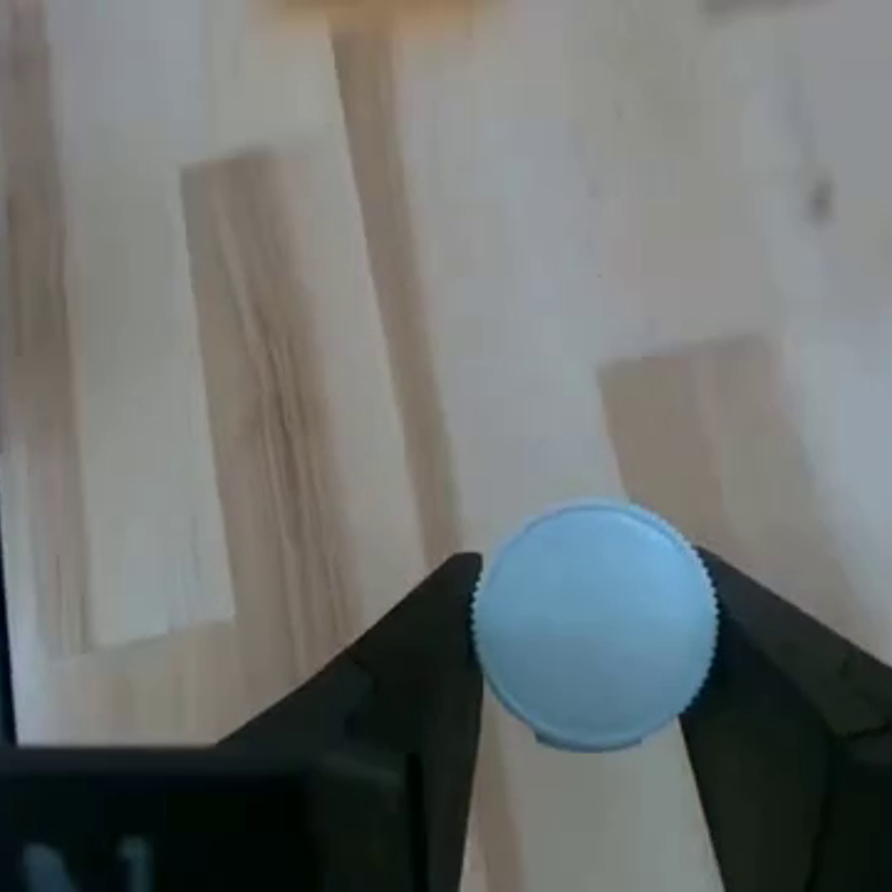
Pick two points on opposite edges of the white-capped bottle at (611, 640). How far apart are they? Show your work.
True span: about 2.5 cm
Edge pixels: (510, 538), (683, 712)
Span in the image = sqrt((683 - 510)^2 + (712 - 538)^2) = 245 px
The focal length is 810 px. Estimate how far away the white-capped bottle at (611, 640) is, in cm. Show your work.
Depth = focal length * true span / span in the image = 810 * 2.5 / 245 = 8.3 cm
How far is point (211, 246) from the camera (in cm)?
19.5
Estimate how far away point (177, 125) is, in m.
0.20
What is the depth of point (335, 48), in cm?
20.0
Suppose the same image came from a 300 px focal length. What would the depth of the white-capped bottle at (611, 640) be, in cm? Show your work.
Depth = focal length * true span / span in the image = 300 * 2.5 / 245 = 3.1 cm
